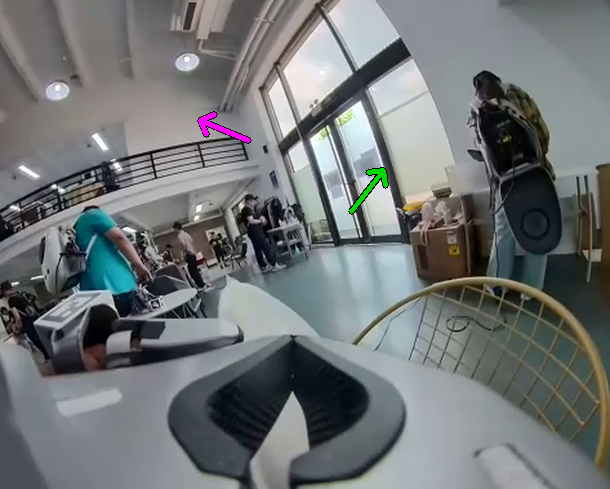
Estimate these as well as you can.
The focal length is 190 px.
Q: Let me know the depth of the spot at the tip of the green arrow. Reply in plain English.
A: Somewhere near 9.0 feet.
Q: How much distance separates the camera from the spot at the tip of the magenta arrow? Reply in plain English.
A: The depth is 14.9 feet.
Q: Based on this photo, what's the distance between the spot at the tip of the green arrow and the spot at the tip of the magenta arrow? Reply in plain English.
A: I'd say 16.8 feet.
